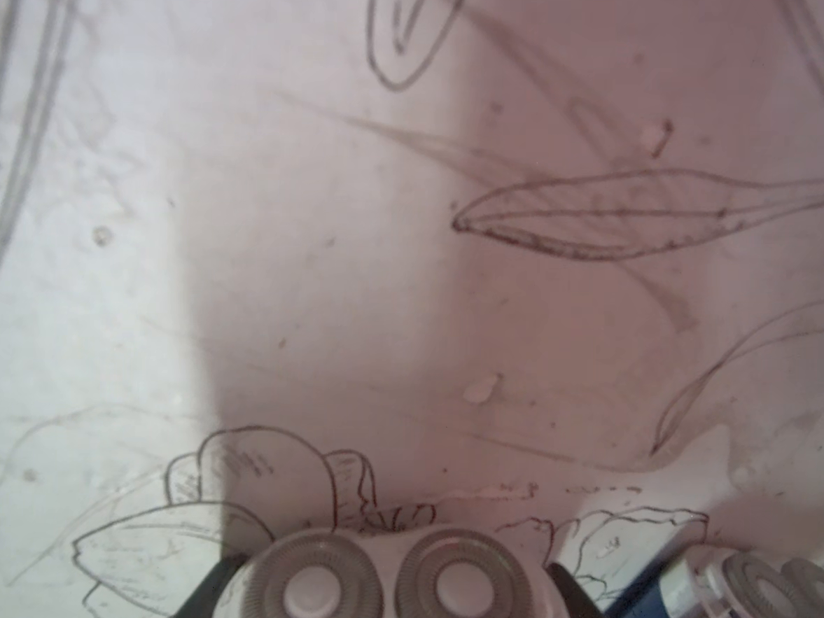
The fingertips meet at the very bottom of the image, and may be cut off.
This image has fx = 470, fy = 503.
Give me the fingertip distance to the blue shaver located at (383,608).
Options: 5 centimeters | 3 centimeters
3 centimeters
